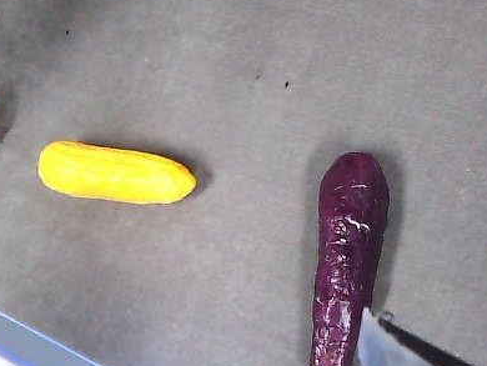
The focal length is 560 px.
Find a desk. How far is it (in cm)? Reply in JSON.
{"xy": [202, 48], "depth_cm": 46.1}
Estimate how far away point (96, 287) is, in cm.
45.5
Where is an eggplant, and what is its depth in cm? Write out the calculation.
Pixel: (347, 259)
Endpoints: (314, 280), (374, 283)
Apparent span = √((374 - 314)² + (283 - 280)²) = 60 px
Actual span ≈ 3.6 cm
Distance from the camera = focal length · actual span / apparent span = 560 · 3.6 / 60 = 33.6 cm
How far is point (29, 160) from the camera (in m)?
0.504
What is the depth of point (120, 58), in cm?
49.0
